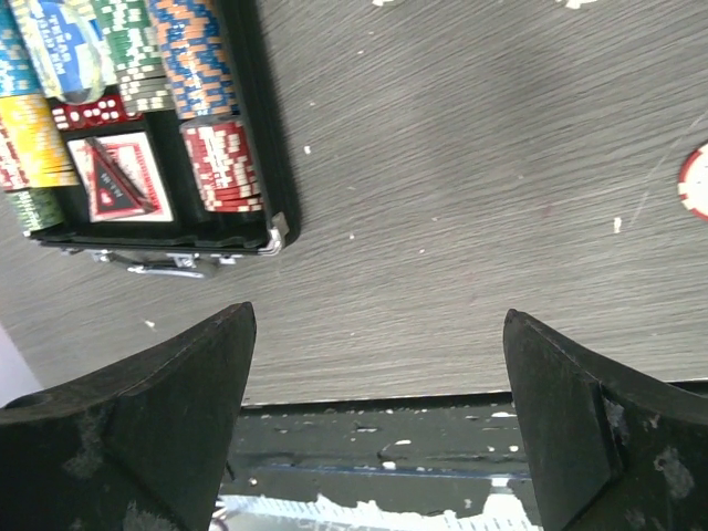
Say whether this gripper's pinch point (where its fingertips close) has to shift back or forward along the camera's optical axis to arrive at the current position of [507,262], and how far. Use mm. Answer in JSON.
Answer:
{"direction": "forward", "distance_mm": 122}

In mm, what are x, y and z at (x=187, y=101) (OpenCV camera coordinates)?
(-94, -93, 277)

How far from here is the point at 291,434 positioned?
1.454ft

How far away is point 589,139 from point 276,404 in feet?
1.105

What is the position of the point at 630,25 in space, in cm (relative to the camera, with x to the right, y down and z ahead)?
(12.0, -10.4, 19.9)

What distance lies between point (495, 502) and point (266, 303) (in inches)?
9.12

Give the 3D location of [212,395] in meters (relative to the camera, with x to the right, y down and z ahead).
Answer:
(-0.034, 0.032, 0.119)

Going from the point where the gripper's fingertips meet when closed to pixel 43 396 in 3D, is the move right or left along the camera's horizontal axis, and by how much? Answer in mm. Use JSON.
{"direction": "left", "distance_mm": 59}

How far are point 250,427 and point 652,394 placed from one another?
44.2cm

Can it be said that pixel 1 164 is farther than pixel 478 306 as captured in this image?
Yes

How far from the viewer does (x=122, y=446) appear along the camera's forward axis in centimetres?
8.0

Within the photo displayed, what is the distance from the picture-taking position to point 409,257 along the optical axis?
0.303 m

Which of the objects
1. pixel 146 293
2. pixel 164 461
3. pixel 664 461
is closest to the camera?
pixel 664 461

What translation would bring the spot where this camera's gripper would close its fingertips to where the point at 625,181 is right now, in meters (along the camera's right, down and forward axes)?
(0.125, -0.058, 0.074)

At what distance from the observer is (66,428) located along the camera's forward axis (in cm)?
6.7

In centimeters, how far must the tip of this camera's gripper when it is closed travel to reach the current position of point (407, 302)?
17.2

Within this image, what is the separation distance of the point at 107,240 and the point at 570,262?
337 millimetres

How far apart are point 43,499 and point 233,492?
52.5 cm

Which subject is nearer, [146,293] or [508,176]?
[508,176]

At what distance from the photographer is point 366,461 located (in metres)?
0.406

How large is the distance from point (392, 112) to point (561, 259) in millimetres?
125

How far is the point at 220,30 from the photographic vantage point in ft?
0.870

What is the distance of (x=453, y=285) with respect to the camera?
296 mm

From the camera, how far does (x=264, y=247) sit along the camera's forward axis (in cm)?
31.3

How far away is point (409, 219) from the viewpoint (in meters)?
0.292

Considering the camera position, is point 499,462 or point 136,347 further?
point 136,347

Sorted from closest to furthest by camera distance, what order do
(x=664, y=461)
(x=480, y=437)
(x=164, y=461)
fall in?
(x=664, y=461)
(x=164, y=461)
(x=480, y=437)
